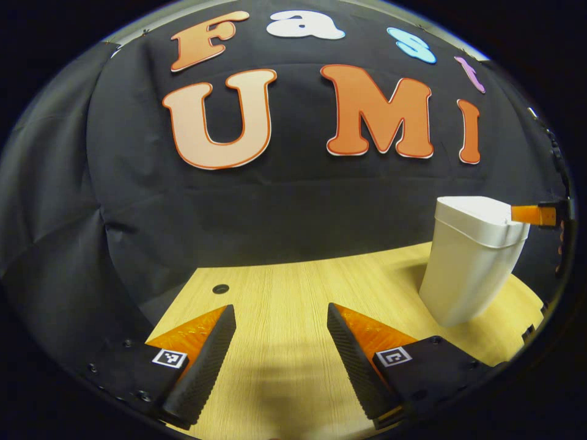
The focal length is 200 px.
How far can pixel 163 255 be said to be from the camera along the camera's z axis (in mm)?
448

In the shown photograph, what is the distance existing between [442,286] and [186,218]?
582 millimetres

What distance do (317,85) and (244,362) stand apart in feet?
2.031

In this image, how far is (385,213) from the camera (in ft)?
1.552

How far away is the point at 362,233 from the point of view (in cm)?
49.2

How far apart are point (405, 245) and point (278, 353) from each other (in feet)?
1.617

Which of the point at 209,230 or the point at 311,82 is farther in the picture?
the point at 209,230

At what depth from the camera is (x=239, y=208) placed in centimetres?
43.1

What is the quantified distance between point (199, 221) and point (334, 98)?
45.1 centimetres

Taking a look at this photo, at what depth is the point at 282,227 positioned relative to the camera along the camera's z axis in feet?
1.521

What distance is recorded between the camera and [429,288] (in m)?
0.305

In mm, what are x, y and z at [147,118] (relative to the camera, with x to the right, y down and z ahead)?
(-345, -284, 311)

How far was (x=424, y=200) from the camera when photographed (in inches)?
18.57

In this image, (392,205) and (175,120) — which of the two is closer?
(175,120)

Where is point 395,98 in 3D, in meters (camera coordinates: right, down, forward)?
(0.259, -0.341, 0.346)

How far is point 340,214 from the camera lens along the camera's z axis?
0.462 meters

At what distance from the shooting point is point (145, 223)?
1.319ft

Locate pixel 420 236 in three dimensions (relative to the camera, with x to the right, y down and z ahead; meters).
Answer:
(0.412, 0.056, 0.533)

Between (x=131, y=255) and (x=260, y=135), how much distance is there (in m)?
0.492

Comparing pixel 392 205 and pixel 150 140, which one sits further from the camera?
pixel 392 205

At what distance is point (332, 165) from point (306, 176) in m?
0.064
